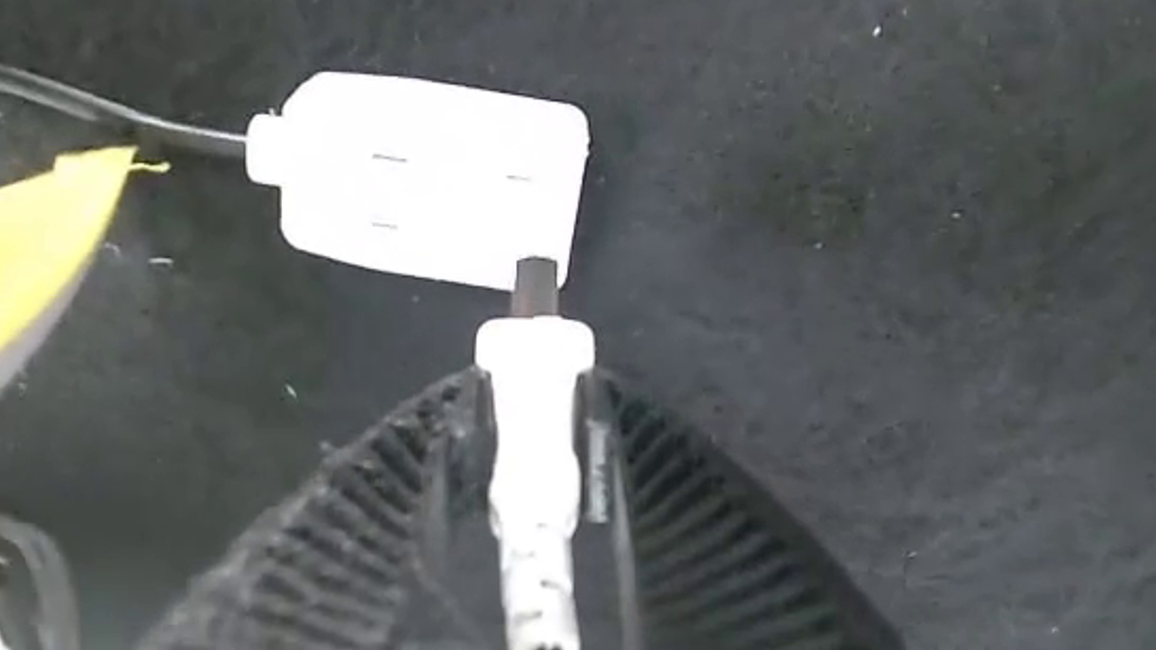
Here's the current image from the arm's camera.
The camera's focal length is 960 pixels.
Edge to edge, the white socket spans 1.3 inches.
Measured along its longest side, the white socket is about 2.2 inches.
The actual distance between the white socket at (428,181) and the white two-prong plug at (532,477) is close to 2.2 inches.
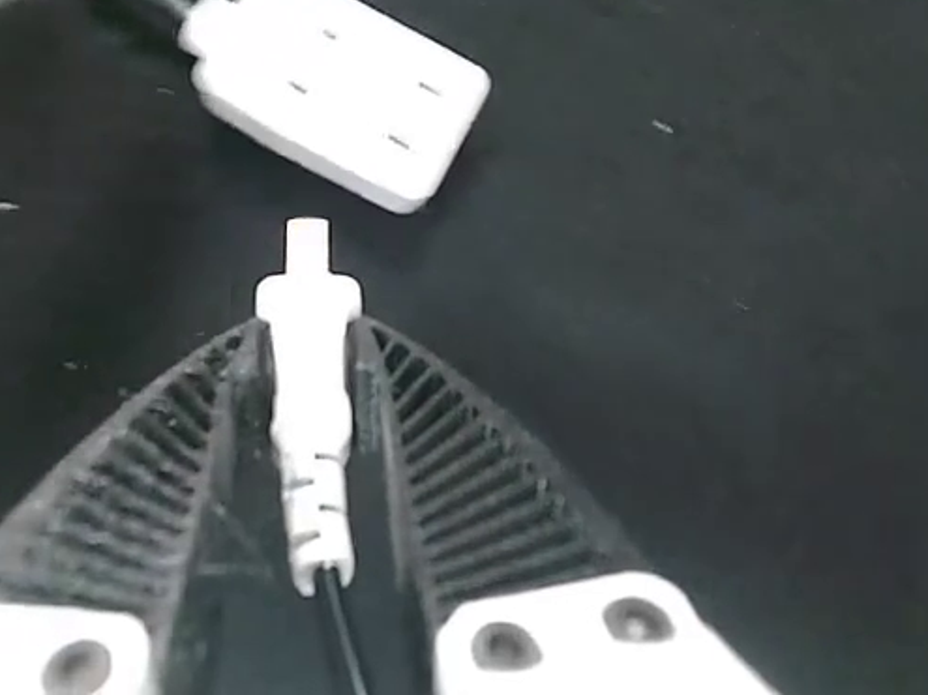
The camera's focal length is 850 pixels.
Edge to edge, the flat white outlet socket spans 1.2 inches.
Measured along its longest side, the flat white outlet socket is about 2.3 inches.
The actual distance between the flat white outlet socket at (338,85) and the white two-prong plug at (306,360) is close to 2.1 inches.
